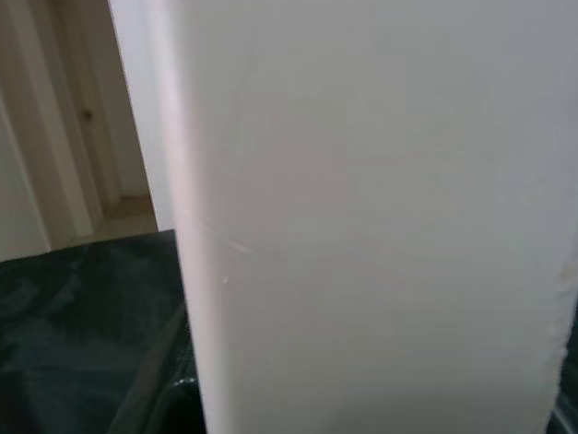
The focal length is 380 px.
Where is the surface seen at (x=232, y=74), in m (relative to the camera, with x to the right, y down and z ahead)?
(-0.007, -0.018, 0.047)

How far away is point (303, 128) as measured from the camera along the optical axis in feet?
0.167

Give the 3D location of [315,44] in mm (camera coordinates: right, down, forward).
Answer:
(3, -21, 46)

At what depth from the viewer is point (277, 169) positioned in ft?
0.172

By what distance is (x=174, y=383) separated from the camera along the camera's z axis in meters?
0.061

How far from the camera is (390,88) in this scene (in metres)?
0.050

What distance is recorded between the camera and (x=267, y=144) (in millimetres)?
51

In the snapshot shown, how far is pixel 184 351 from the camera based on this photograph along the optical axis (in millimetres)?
64

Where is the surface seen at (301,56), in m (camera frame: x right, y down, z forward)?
(0.002, -0.020, 0.047)

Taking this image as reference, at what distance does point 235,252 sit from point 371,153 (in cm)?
2.5

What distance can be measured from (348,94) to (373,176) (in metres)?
0.013

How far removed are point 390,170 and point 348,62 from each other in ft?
0.055

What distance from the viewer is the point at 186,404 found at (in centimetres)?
6.1

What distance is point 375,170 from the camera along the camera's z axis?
0.055 metres

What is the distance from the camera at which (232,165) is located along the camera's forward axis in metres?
0.051
